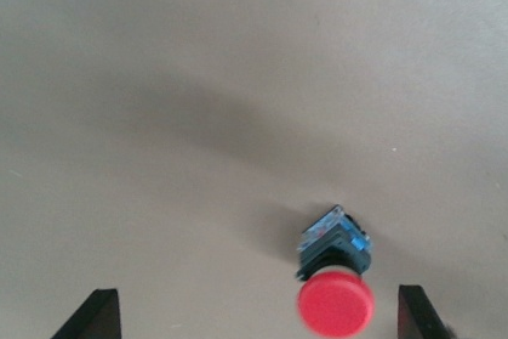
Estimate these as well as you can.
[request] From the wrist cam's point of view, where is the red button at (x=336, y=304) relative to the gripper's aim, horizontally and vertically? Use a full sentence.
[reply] Getting the TCP in line with the red button at (x=336, y=304) takes 3.3 cm right and 3.7 cm down.
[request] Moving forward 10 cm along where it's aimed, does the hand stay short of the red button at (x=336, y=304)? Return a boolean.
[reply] False
